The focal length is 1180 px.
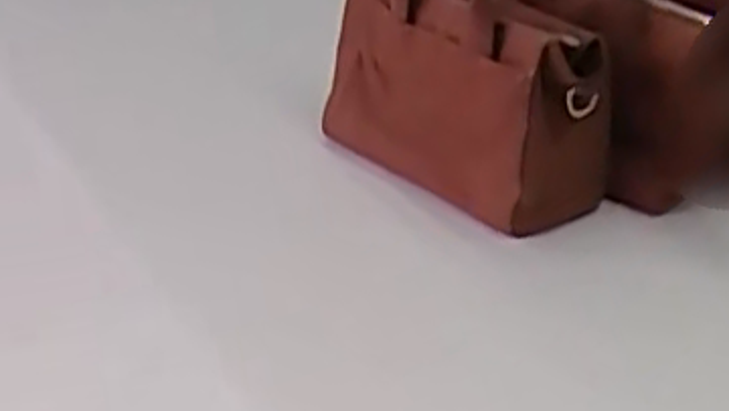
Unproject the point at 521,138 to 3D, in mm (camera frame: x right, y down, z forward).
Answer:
(127, -54, 964)

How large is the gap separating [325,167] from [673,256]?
34.2 cm

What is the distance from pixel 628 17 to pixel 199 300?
0.484 meters

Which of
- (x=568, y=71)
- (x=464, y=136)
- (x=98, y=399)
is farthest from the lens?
(x=98, y=399)

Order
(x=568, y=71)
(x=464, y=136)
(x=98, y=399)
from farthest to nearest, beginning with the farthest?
(x=98, y=399) > (x=464, y=136) > (x=568, y=71)

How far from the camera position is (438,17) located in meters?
1.052

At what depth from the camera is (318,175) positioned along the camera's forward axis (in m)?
1.176

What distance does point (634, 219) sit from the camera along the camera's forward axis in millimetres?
1079

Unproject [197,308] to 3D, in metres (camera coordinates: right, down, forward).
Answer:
(-0.166, 0.103, 1.162)

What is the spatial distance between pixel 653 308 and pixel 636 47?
229 mm

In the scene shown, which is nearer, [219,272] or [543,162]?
[543,162]

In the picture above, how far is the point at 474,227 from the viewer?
1.060m

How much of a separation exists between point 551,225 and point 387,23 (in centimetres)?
23.3

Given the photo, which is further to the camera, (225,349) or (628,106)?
(225,349)

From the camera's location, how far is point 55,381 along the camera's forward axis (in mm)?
1133

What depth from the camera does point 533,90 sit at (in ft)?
3.099

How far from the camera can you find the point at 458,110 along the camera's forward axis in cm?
104.3

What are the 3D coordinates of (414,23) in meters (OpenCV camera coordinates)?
(0.044, -0.163, 1.059)

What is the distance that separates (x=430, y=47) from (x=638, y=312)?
295mm

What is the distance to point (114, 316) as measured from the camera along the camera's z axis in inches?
43.50

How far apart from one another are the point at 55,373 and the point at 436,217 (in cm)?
40.3

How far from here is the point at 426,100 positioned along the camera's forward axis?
1067mm
